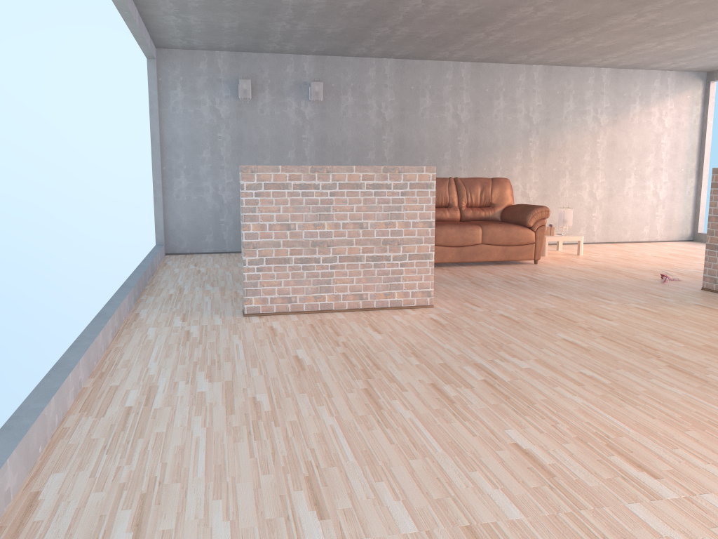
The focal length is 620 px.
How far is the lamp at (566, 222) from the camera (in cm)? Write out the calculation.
Edges: (565, 207), (564, 234)
Physical size ≈ 34.9 cm
Size in pixels = sqrt((565 - 564)^2 + (234 - 207)^2) = 27 px
Depth = focal length * physical size / size in pixels = 620 * 34.9 / 27 = 801.4 cm
